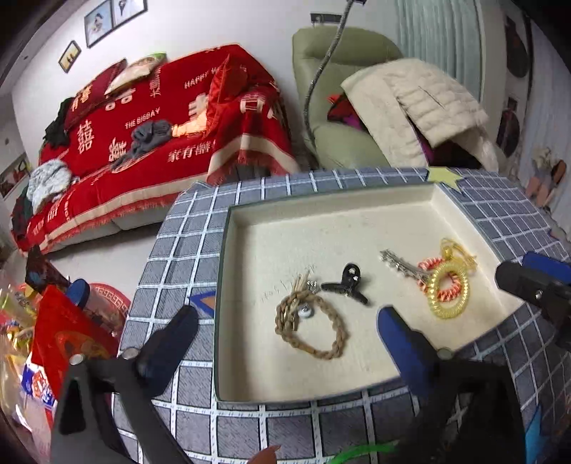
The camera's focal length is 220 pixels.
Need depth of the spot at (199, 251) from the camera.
Close to 25.5 cm.

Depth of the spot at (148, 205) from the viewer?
It's 88.1 cm away.

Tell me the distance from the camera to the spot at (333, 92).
Its depth is about 86.8 cm.

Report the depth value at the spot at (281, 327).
Roughly 16.5 cm from the viewpoint.

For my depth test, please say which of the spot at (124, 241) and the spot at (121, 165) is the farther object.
Looks like the spot at (124, 241).

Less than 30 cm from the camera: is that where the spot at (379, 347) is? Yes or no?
yes

